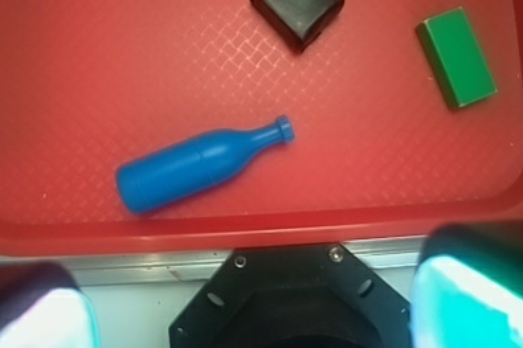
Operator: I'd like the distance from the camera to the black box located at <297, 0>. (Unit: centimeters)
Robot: Roughly 28.8 centimeters.
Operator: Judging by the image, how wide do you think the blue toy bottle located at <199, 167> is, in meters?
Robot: Maybe 0.034 meters.
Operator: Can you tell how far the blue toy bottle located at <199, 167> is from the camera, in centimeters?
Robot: 27.1 centimeters or so.
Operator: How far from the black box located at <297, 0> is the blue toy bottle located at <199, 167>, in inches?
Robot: Somewhere around 5.0 inches.
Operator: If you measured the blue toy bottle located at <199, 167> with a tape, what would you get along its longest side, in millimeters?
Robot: Around 117 millimeters, longest side.
